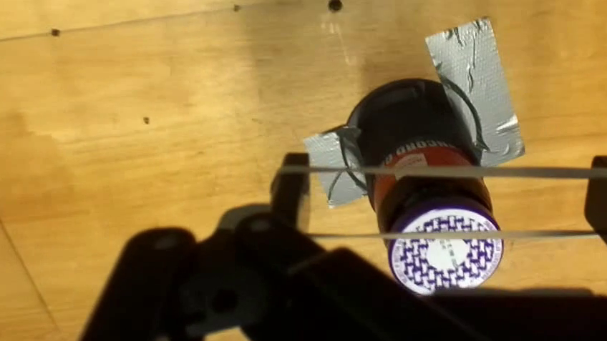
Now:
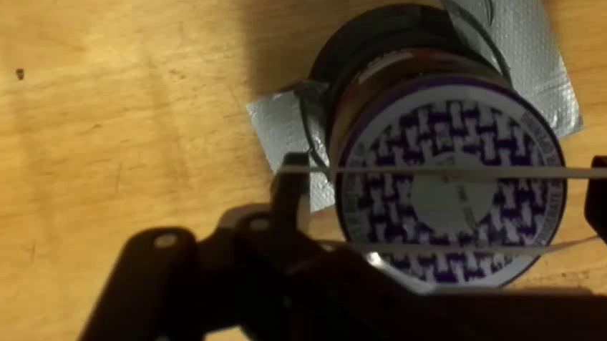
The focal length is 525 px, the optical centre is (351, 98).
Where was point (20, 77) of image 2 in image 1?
[146, 122]
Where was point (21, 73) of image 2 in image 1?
[147, 120]
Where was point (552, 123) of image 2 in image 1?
[505, 151]
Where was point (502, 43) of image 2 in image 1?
[476, 104]
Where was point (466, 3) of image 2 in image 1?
[455, 79]
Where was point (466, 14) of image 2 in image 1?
[454, 86]
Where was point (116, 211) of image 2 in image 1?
[213, 204]
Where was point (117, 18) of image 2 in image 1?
[215, 86]
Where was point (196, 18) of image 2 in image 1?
[270, 87]
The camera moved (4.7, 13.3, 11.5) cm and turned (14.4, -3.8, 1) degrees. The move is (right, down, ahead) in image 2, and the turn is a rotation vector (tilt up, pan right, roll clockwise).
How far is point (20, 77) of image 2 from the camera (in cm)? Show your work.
In image 1: (146, 122)
Lens distortion: small
Without the rotation = (146, 122) rotated by (-14.4, 3.8, -1) degrees = (179, 260)
Parallax in y = 260 - 77 = 183 px
Pixels from centre = 260 - 98 = 162 px
Depth = (focal length * move down - pixels from centre * move ahead) / parallax = (525 * 13.3 - 162 * 11.5) / 183 = (6982.5 - 1863) / 183 = 5119.5 / 183 = 28.0 cm
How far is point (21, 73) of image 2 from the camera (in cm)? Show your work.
In image 1: (147, 120)
Lens distortion: small
Without the rotation = (147, 120) rotated by (-14.4, 3.8, -1) degrees = (180, 258)
Parallax in y = 258 - 73 = 185 px
Pixels from centre = 258 - 98 = 160 px
Depth = (focal length * move down - pixels from centre * move ahead) / parallax = (525 * 13.3 - 160 * 11.5) / 185 = (6982.5 - 1840) / 185 = 5142.5 / 185 = 27.8 cm
